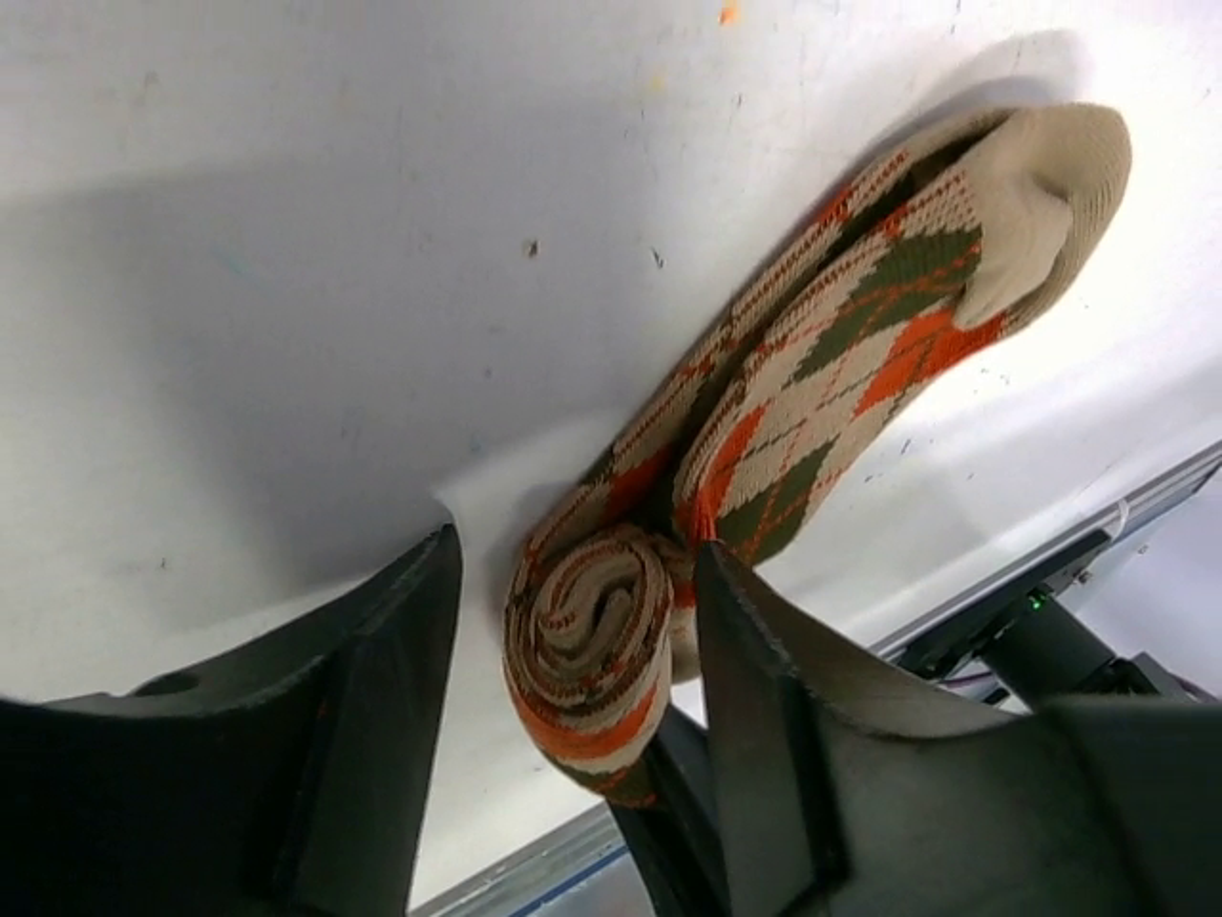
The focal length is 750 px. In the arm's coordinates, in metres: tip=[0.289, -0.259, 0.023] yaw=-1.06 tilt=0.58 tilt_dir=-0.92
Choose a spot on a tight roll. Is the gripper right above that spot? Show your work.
Tight roll: pixel (594, 650)
Spot straight below the gripper: (543, 505)
Gap right in the image ≈ -0.004 m
Gap up in the image ≈ -0.016 m
Image right, in the arm's axes = (cos(yaw), sin(yaw)) = (cos(-1.06), sin(-1.06)) = (0.489, -0.872)
Image up, in the arm's axes = (-sin(yaw), cos(yaw)) = (0.872, 0.489)
Move = gap right × image right + gap up × image up = -0.004 × (0.489, -0.872) + (-0.016) × (0.872, 0.489) = (-0.016, -0.004) m
New position = tip + move = (0.289, -0.259) + (-0.016, -0.004) = (0.273, -0.263) m
Length of the move = √((-0.016)² + (-0.004)²) = 0.016 m
Lined up (within 0.02 m)? 0.016 < 0.02, so yes
